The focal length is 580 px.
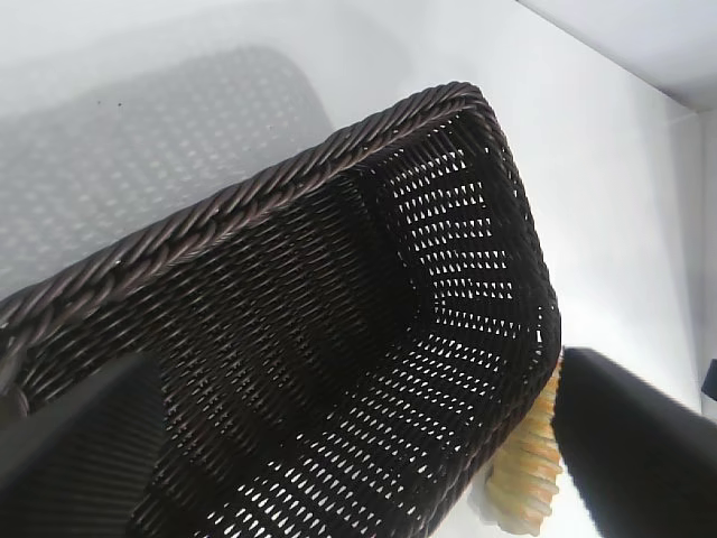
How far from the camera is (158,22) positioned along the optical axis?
37.0 centimetres

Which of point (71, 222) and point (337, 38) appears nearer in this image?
point (71, 222)

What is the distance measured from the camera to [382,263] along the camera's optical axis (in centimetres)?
44.9

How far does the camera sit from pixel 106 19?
35.1cm

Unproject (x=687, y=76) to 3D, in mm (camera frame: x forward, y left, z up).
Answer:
(775, -427, 235)

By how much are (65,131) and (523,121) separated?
0.432 metres

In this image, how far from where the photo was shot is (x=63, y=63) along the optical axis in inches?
13.18

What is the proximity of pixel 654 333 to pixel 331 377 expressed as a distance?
1.696ft

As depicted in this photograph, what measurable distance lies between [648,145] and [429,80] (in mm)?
399

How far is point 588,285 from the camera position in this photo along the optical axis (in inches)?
25.86

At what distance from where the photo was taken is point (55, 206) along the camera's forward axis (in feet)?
1.076

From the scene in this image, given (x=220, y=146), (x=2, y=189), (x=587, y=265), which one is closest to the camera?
(x=2, y=189)

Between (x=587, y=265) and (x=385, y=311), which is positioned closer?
(x=385, y=311)

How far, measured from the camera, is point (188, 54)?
0.378 metres

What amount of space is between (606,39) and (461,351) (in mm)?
476

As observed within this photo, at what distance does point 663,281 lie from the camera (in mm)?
770

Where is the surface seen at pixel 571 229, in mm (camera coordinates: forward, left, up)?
(642, -228, 27)

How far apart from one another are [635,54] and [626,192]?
0.555ft

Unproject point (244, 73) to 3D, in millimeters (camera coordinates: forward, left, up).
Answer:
(402, 84, 125)

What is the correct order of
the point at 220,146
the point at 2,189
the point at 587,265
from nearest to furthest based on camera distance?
the point at 2,189 → the point at 220,146 → the point at 587,265

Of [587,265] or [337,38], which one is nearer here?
[337,38]

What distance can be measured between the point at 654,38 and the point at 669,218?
240 millimetres

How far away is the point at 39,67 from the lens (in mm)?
327
